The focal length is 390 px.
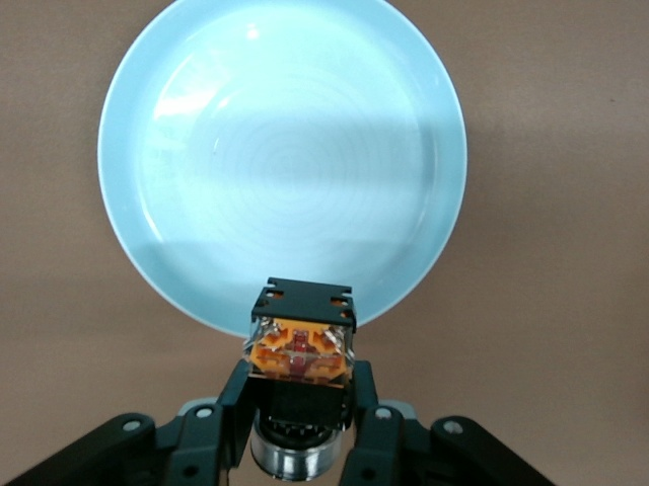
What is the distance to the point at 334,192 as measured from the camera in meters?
0.215

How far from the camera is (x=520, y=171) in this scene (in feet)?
0.777

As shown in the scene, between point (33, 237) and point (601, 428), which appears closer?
point (33, 237)

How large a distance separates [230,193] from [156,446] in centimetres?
12.9

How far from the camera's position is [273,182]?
0.684 ft

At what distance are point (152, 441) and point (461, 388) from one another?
22.6 centimetres

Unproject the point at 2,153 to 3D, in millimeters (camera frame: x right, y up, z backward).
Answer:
(-160, 46, -191)

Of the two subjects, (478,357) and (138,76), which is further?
(478,357)

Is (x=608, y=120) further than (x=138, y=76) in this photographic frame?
Yes

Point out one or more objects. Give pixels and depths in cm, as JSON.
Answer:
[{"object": "light blue plate", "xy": [284, 152], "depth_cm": 20.5}, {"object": "orange switch", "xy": [301, 339], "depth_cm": 12.6}]

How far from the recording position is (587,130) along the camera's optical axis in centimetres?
23.6

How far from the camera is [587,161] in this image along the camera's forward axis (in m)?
0.242

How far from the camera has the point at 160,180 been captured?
0.198 metres

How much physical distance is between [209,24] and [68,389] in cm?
21.8

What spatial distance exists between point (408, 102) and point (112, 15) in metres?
0.148

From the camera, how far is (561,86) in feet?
0.739

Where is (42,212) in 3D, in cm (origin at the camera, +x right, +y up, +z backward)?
(-14.8, 1.8, -20.2)

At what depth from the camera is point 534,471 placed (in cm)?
9.2
